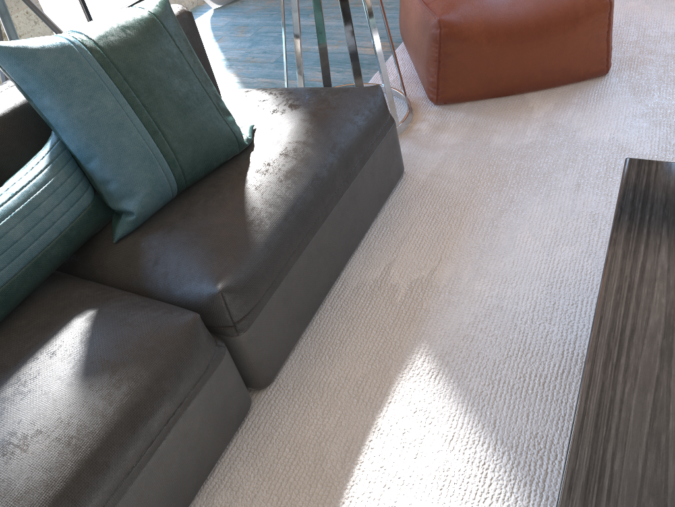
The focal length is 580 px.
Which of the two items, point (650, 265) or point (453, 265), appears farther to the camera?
point (453, 265)

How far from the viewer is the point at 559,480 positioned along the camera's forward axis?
1.20 m

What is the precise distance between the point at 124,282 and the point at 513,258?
107 centimetres

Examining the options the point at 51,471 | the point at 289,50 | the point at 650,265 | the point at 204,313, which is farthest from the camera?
the point at 289,50

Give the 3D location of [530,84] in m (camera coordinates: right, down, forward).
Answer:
(0.79, -0.69, 2.40)

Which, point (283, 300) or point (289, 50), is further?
point (289, 50)

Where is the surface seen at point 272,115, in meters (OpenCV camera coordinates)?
(-0.20, -0.42, 1.79)

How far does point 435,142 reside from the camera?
7.40ft

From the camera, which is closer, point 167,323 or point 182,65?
point 167,323

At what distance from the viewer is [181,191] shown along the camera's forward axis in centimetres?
151

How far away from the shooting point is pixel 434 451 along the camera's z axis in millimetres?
1293

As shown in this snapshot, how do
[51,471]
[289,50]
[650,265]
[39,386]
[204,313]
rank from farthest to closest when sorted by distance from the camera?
[289,50] > [204,313] > [650,265] > [39,386] > [51,471]

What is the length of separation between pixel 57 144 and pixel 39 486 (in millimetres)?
793

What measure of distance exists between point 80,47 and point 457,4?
1527mm

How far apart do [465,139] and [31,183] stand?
152cm

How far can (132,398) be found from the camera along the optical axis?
1.11 meters

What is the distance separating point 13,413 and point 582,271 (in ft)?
4.63

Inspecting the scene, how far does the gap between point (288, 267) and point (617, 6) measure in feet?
8.12

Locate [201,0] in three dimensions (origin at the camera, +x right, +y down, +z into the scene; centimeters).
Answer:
(-95, -176, 407)

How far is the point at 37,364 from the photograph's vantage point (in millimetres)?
1151

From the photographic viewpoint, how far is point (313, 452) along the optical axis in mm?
1340

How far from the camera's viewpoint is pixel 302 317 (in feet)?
5.21

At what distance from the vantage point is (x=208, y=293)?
1.29 metres
